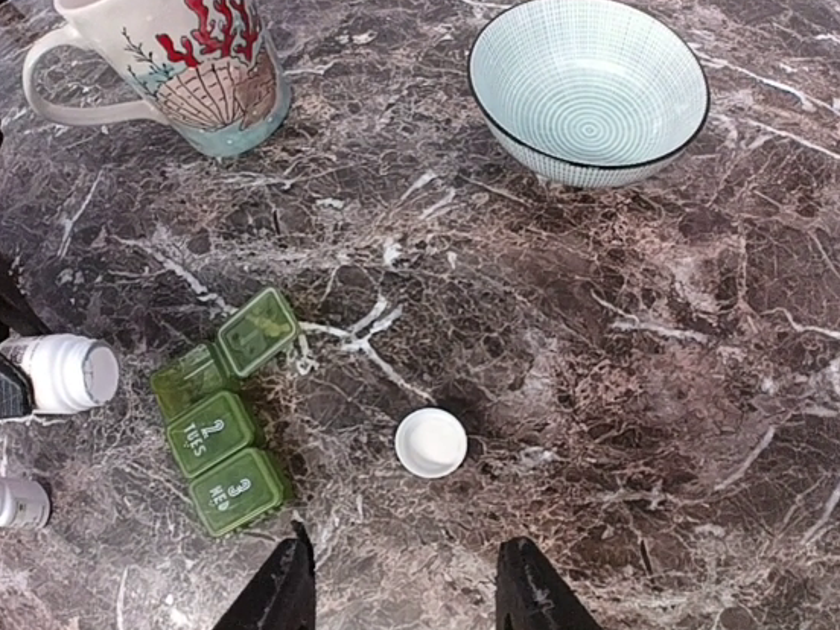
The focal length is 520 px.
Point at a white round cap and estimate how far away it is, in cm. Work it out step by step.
Location: (432, 440)
Opposite edges: (406, 418), (455, 467)
Span in pixels = sqrt((455 - 406)^2 + (467 - 418)^2) = 69 px
True span: about 3.0 cm
Distance from the camera = focal length * true span / span in pixels = 520 * 3.0 / 69 = 22.6 cm
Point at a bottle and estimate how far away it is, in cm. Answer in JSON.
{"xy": [73, 372], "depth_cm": 16.8}
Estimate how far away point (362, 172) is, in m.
0.281
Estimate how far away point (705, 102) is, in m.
0.193
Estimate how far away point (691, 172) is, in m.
0.246
